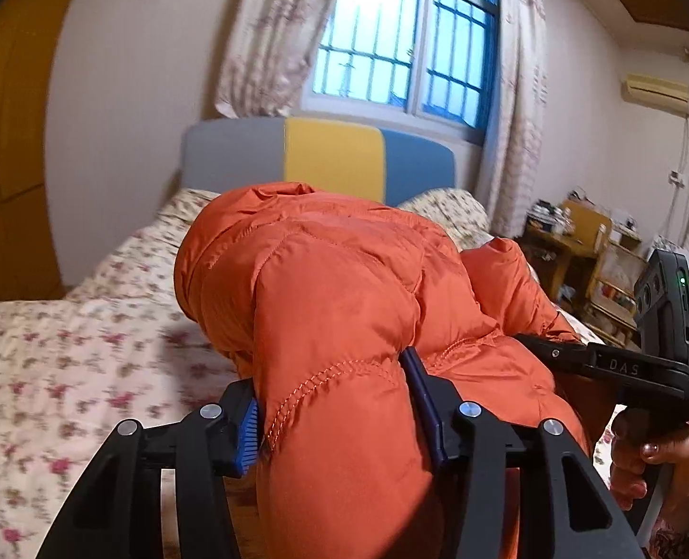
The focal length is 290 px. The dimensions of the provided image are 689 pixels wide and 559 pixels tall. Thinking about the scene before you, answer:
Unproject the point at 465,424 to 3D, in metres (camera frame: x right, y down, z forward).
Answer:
(0.034, 0.040, 0.070)

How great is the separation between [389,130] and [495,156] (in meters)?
0.616

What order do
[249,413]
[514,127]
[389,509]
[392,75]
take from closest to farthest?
[389,509], [249,413], [514,127], [392,75]

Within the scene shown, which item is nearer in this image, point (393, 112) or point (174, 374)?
point (174, 374)

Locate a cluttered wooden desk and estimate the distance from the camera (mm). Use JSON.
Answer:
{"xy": [574, 235], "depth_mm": 1584}

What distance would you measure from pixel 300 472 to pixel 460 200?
128.0 centimetres

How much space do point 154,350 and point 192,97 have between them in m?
1.184

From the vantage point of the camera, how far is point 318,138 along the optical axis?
0.991 m

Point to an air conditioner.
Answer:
(657, 93)

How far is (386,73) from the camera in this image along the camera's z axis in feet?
4.422

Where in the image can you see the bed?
(55, 368)

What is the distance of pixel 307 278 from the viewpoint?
11.2 centimetres

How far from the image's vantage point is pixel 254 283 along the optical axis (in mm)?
113

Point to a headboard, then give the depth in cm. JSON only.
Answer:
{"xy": [331, 155], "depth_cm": 101.1}

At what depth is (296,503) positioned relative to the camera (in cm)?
6.2

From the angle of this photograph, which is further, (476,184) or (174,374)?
(476,184)

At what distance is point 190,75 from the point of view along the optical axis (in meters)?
0.921

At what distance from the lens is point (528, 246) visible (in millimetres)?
1591

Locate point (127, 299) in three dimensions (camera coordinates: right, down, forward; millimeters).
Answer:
(-381, 34, 412)

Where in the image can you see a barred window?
(402, 41)

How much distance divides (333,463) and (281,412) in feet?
0.075

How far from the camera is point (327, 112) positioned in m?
1.224
